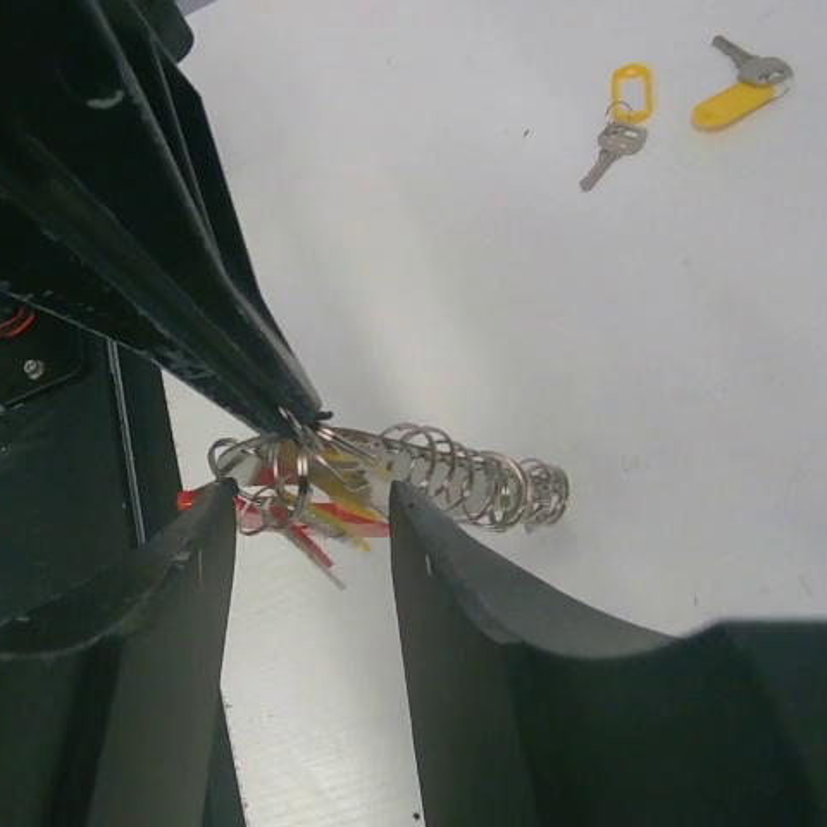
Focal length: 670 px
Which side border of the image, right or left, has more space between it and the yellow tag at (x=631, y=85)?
left
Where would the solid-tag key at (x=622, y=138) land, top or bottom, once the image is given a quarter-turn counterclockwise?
top
